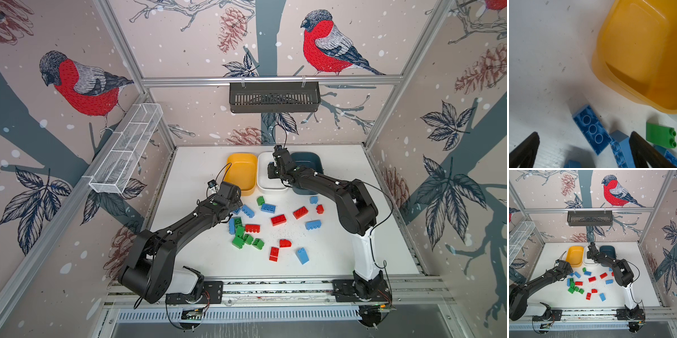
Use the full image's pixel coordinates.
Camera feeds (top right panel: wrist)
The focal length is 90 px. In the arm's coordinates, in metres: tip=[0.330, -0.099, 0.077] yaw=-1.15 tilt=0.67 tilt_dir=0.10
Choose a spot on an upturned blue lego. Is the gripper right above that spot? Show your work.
Upturned blue lego: pixel (593, 129)
Spot straight below the gripper: (575, 124)
Gap right in the image ~ 0.029 m
Gap up in the image ~ -0.009 m
Image right, in the arm's axes = (cos(yaw), sin(yaw)) = (cos(-1.15), sin(-1.15)) = (0.408, -0.913)
Image up, in the arm's axes = (-sin(yaw), cos(yaw)) = (0.913, 0.408)
Move = gap right * image right + gap up * image up = 0.029 * (0.408, -0.913) + (-0.009) * (0.913, 0.408) = (0.004, -0.030) m
Target = tip + move = (0.330, -0.099) + (0.004, -0.030) = (0.334, -0.129) m
Distance to move = sqrt(0.004**2 + (-0.030)**2) = 0.030 m
Lined up (within 0.02 m)? 0.030 >= 0.02, so no
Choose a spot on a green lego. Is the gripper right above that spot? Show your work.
Green lego: pixel (659, 135)
Spot straight below the gripper: (575, 124)
Gap right in the image ~ 0.152 m
Gap up in the image ~ -0.027 m
Image right, in the arm's axes = (cos(yaw), sin(yaw)) = (cos(-1.15), sin(-1.15)) = (0.408, -0.913)
Image up, in the arm's axes = (-sin(yaw), cos(yaw)) = (0.913, 0.408)
Move = gap right * image right + gap up * image up = 0.152 * (0.408, -0.913) + (-0.027) * (0.913, 0.408) = (0.037, -0.150) m
Target = tip + move = (0.330, -0.099) + (0.037, -0.150) = (0.367, -0.249) m
Distance to move = sqrt(0.037**2 + (-0.150)**2) = 0.154 m
Lined up (within 0.02 m)? 0.154 >= 0.02, so no
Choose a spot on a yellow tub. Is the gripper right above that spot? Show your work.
Yellow tub: pixel (646, 51)
Spot straight below the gripper: (575, 124)
Gap right in the image ~ 0.161 m
Gap up in the image ~ 0.132 m
Image right, in the arm's axes = (cos(yaw), sin(yaw)) = (cos(-1.15), sin(-1.15)) = (0.408, -0.913)
Image up, in the arm's axes = (-sin(yaw), cos(yaw)) = (0.913, 0.408)
Move = gap right * image right + gap up * image up = 0.161 * (0.408, -0.913) + 0.132 * (0.913, 0.408) = (0.186, -0.093) m
Target = tip + move = (0.330, -0.099) + (0.186, -0.093) = (0.516, -0.192) m
Distance to move = sqrt(0.186**2 + (-0.093)**2) = 0.208 m
Lined up (within 0.02 m)? 0.208 >= 0.02, so no
